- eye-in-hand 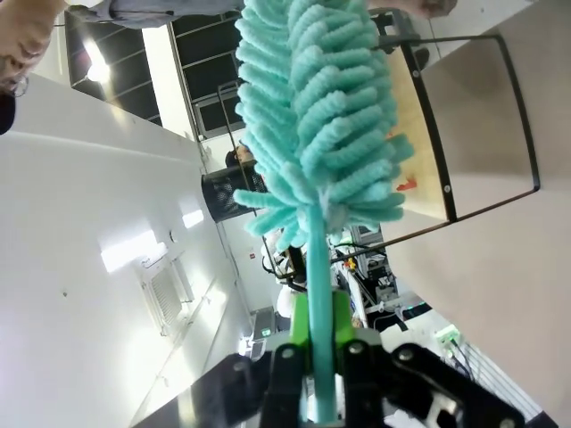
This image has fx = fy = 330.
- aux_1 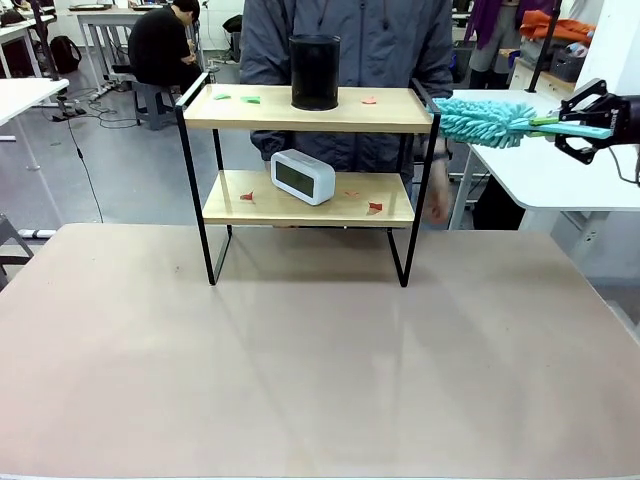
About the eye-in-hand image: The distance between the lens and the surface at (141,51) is 18 ft.
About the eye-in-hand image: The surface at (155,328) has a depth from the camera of 9 ft.
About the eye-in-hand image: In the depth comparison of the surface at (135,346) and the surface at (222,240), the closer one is the surface at (135,346).
